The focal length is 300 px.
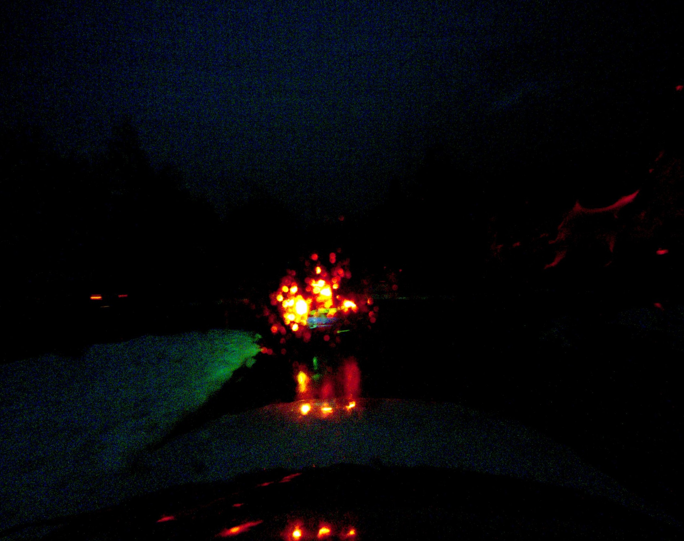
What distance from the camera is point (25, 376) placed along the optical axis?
456 cm

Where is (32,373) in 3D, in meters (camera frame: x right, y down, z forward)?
(-4.78, 1.58, 4.70)

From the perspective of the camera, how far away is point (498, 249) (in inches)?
1573

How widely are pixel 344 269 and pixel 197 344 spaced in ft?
12.7

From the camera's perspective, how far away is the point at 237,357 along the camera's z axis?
5799mm

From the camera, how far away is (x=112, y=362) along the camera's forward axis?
17.3 ft

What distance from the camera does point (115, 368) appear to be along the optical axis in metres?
4.98

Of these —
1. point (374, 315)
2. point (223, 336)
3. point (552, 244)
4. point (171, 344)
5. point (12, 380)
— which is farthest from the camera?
point (552, 244)

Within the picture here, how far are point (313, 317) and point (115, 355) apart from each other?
4151 mm

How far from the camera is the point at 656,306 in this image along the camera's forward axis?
1321 centimetres

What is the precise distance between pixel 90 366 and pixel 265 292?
41.7 meters

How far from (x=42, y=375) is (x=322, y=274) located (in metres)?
5.49

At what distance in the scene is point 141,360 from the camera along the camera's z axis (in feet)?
17.8

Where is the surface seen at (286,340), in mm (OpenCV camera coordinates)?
(-1525, 1904, 8064)

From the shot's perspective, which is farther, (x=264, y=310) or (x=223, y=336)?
(x=264, y=310)

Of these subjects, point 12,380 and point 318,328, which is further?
point 318,328

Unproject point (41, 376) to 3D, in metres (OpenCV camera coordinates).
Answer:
(-4.51, 1.59, 4.57)

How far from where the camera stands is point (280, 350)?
709 centimetres

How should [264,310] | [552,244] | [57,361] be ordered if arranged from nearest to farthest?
[57,361] < [264,310] < [552,244]

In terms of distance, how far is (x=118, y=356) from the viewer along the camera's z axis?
584cm

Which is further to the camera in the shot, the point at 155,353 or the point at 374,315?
the point at 374,315

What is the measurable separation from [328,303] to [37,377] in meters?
5.40

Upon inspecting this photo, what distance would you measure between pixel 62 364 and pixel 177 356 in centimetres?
173
